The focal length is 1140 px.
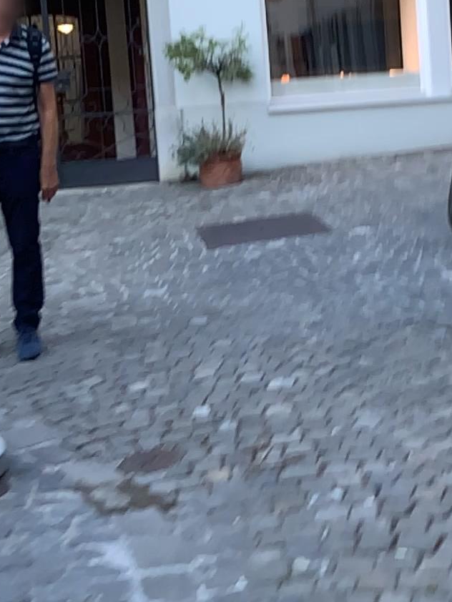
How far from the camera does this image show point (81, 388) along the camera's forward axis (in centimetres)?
472

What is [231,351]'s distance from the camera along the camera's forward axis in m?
4.91

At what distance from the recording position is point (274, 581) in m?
2.88

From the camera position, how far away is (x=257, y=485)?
138 inches

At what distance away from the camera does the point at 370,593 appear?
2.74m

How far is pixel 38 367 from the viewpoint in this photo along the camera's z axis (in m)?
5.08

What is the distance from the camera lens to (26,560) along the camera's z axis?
3147 mm

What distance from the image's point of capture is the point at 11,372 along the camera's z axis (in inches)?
198

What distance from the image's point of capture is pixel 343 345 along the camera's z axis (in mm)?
4711
